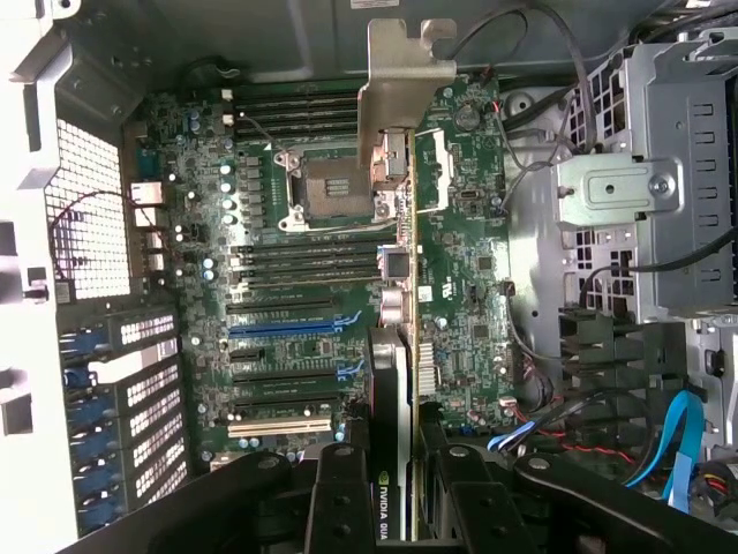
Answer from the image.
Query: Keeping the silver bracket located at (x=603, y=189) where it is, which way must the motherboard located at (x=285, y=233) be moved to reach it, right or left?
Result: Right.
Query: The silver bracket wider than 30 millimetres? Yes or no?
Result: Yes.
